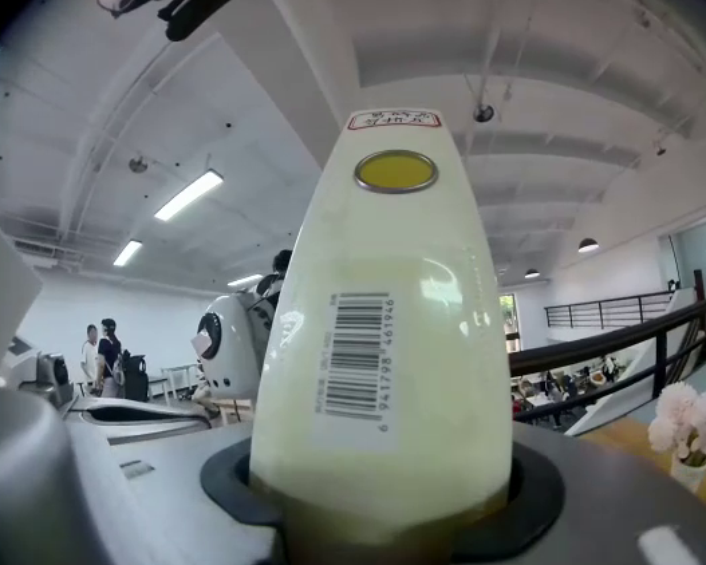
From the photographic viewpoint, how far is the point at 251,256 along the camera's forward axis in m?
5.423

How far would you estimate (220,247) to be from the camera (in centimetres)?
468.2

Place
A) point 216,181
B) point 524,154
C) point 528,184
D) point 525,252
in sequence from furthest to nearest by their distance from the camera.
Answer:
point 525,252, point 528,184, point 524,154, point 216,181

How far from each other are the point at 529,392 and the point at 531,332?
209.0 cm

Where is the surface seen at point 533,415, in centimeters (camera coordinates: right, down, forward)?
(62.3, 44.8, 44.3)

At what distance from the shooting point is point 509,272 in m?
5.472

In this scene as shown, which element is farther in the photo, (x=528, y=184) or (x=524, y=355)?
(x=528, y=184)

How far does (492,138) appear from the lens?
2399mm

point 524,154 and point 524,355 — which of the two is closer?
point 524,355

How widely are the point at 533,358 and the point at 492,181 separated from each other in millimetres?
4086

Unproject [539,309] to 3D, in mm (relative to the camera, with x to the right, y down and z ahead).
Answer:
(6248, 749, 5146)

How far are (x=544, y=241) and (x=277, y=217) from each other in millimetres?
7435

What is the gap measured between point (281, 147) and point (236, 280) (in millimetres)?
4496

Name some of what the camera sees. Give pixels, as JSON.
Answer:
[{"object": "box", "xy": [385, 338]}]

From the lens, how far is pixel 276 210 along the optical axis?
154.25 inches

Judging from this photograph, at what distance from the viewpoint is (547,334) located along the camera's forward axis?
4.908 meters

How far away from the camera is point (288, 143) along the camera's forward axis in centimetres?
253.0

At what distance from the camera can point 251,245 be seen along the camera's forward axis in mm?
4943
